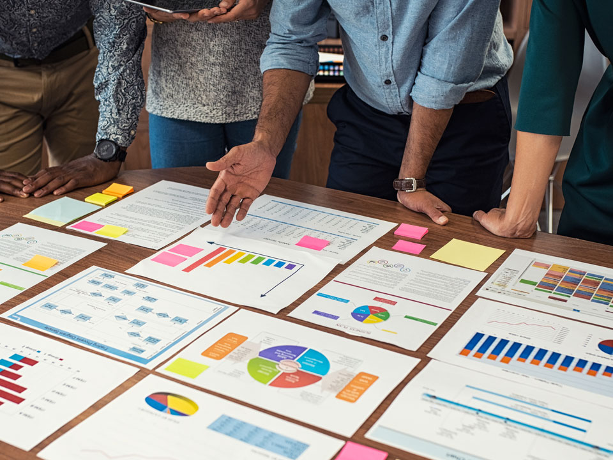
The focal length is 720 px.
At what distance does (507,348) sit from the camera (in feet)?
3.23

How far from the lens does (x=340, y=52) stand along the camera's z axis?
3.18 m

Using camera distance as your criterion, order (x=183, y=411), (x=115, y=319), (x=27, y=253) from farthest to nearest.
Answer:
(x=27, y=253)
(x=115, y=319)
(x=183, y=411)

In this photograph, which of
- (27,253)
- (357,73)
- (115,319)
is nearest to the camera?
(115,319)

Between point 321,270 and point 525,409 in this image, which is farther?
point 321,270

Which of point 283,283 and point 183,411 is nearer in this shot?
point 183,411

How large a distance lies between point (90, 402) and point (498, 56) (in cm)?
119

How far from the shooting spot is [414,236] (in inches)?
52.6

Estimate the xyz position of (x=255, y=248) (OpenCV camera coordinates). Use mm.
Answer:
(-91, 33, 1301)

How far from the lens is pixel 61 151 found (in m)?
2.00

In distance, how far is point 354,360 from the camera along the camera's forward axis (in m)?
0.96

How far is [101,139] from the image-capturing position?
1648 mm

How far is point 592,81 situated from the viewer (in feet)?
8.30

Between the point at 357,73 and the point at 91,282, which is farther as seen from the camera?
the point at 357,73

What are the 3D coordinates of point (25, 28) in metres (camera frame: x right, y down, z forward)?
(-0.68, -0.48, 1.73)

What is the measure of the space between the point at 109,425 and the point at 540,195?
865 millimetres

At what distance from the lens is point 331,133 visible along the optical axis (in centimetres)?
323

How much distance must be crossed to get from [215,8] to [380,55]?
381 millimetres

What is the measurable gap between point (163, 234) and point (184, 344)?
0.40m

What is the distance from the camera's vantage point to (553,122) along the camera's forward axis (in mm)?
1257

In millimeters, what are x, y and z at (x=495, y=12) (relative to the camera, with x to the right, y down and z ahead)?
(391, -449, 1501)

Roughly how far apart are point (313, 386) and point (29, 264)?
599 mm

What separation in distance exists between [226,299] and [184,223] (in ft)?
1.08
